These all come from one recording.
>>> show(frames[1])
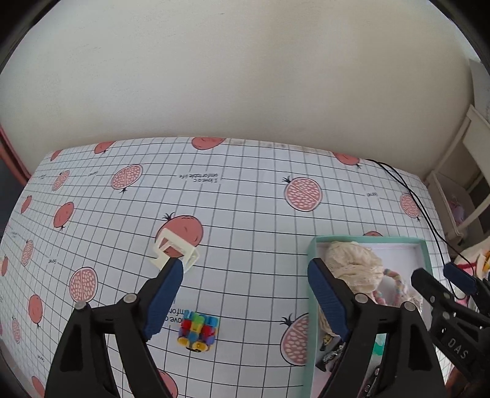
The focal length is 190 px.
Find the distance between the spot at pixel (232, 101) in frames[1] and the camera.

Approximately 32.6 centimetres.

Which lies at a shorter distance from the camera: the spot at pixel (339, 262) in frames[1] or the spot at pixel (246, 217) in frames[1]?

That's the spot at pixel (339, 262) in frames[1].

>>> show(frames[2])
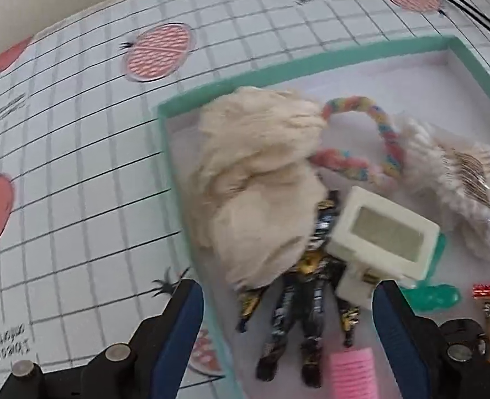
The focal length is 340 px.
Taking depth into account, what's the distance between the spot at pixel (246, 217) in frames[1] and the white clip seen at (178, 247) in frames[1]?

Just about 9.8 centimetres.

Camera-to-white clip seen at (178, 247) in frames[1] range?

Estimated at 21.2 centimetres.

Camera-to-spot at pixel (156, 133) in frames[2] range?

Estimated at 21.8 centimetres.

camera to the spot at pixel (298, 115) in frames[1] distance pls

33.2 centimetres or so.

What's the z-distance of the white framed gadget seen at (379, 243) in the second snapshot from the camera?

Roughly 14.2 centimetres from the viewpoint.

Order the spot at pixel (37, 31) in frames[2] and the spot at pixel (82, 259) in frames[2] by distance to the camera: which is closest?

The spot at pixel (82, 259) in frames[2] is closest.

